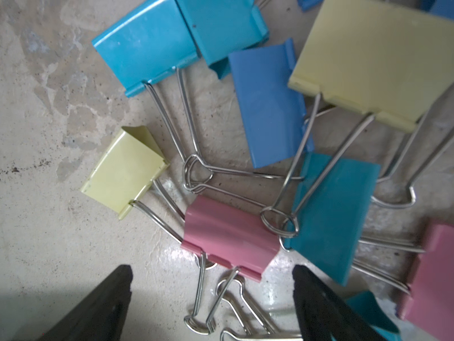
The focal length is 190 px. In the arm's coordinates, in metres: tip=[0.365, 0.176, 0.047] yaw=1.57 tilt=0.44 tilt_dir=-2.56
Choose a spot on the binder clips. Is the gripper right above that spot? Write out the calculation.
Binder clips: pixel (229, 236)
Spot straight below the gripper: (220, 258)
Gap right in the picture ≈ 0.005 m
Gap up in the picture ≈ 0.014 m
Picture right, in the arm's axes = (cos(yaw), sin(yaw)) = (cos(1.57), sin(1.57)) = (0.001, 1.000)
Picture up, in the arm's axes = (-sin(yaw), cos(yaw)) = (-1.000, 0.001)
Move = gap right × picture right + gap up × picture up = 0.005 × (0.001, 1.000) + 0.014 × (-1.000, 0.001) = (-0.014, 0.005) m
New position = tip + move = (0.365, 0.176) + (-0.014, 0.005) = (0.351, 0.181) m
Length of the move = √((-0.014)² + 0.005²) = 0.015 m
Lined up (within 0.02 m)? 0.015 < 0.02, so yes
